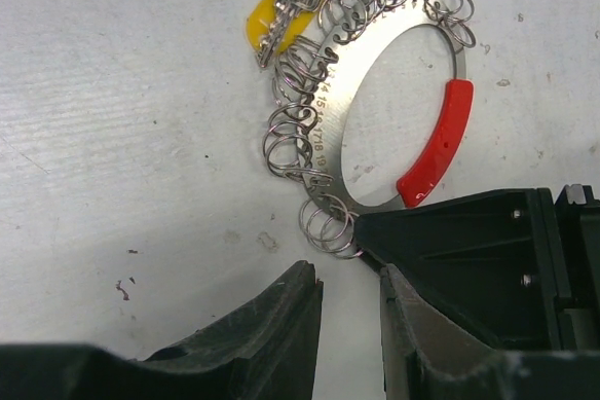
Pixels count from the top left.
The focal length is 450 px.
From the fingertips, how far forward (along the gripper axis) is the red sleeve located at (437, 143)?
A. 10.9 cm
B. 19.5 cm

A. 10.9 cm

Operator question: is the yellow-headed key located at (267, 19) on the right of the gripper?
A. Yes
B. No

B. No

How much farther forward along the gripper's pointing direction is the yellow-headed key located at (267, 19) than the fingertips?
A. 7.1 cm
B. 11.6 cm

B. 11.6 cm

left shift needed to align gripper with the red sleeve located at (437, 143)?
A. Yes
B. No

B. No

